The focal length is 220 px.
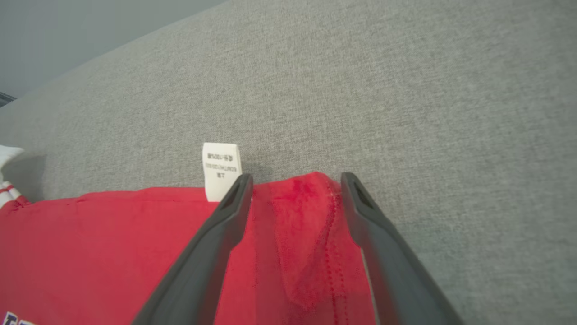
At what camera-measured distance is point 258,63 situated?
163 millimetres

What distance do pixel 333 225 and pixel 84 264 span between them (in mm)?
171

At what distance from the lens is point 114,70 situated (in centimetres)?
22.6

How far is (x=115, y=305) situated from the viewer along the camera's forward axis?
131mm

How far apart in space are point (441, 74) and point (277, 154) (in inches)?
4.05

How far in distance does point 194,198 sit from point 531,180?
0.573ft

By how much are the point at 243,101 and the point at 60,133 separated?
0.20m

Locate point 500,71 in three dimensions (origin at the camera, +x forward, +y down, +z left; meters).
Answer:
(0.114, -0.048, -0.113)

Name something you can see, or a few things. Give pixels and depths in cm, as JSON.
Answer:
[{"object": "white care label", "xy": [221, 169], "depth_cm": 11.2}]

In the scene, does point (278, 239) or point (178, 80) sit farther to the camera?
point (178, 80)

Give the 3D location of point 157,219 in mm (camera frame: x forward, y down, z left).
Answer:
(141, 37, 84)

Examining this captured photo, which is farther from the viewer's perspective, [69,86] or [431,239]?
[69,86]

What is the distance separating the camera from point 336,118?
0.427 feet

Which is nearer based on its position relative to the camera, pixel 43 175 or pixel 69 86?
pixel 43 175

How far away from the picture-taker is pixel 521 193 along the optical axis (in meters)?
0.10

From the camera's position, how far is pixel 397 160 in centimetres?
11.4

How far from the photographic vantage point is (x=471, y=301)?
8.9cm

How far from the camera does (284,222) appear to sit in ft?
0.39
